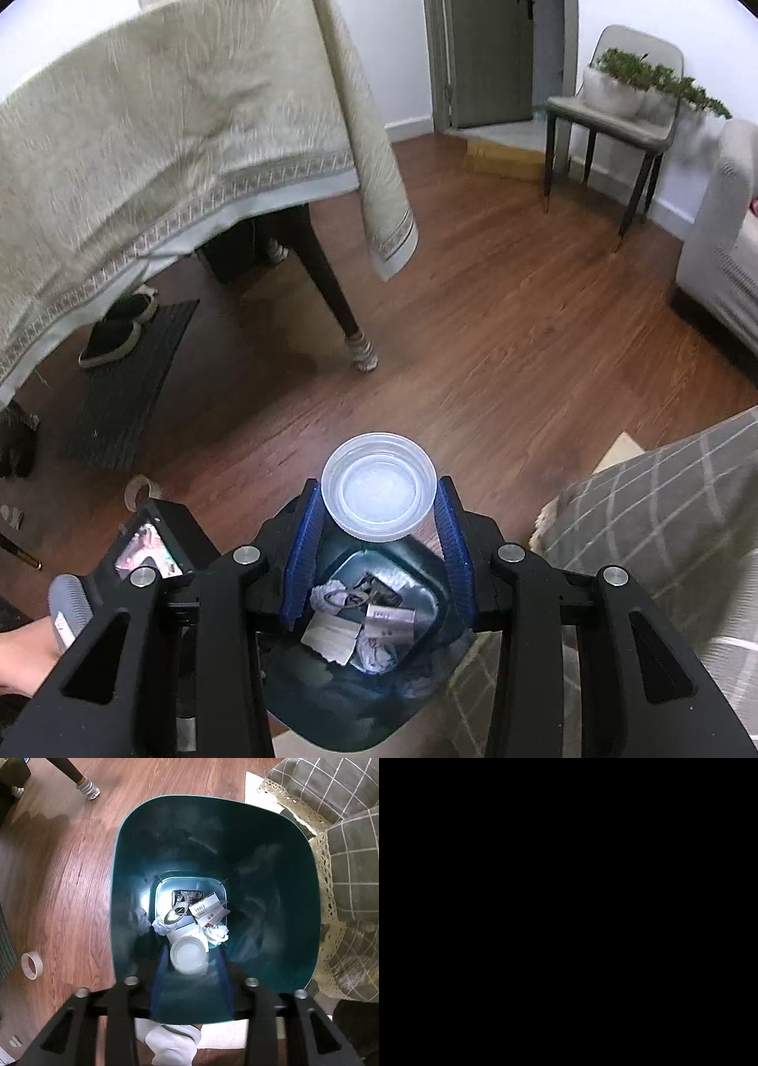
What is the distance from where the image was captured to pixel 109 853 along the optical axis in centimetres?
40.2

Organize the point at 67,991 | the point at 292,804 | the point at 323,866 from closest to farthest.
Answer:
1. the point at 323,866
2. the point at 292,804
3. the point at 67,991

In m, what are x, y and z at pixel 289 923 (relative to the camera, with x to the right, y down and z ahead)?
(0.144, 0.017, 0.214)

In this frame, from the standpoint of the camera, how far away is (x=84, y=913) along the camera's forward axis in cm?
39.0

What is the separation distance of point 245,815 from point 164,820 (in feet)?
0.31

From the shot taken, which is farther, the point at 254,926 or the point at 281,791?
the point at 254,926

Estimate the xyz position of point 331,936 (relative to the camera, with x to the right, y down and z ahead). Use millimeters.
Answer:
(265, 49, 235)

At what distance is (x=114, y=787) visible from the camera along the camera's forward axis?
1.330 ft

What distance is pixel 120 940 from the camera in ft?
0.50

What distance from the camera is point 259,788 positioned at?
258mm

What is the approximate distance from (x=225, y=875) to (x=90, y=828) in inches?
16.19

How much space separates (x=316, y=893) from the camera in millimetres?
161

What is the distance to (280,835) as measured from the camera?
0.603ft

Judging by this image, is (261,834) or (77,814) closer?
(261,834)

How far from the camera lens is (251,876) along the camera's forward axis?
1.003 feet

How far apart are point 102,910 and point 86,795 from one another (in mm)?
376

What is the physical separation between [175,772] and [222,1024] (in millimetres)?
823

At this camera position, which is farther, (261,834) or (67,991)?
(67,991)

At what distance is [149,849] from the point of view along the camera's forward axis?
0.23 m

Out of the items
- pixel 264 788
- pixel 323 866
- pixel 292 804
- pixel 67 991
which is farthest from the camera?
pixel 67 991

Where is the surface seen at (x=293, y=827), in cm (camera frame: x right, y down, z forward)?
(12.7, -10.1, 16.0)

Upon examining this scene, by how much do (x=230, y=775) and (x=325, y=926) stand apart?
57.4cm

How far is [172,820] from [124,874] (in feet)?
0.28
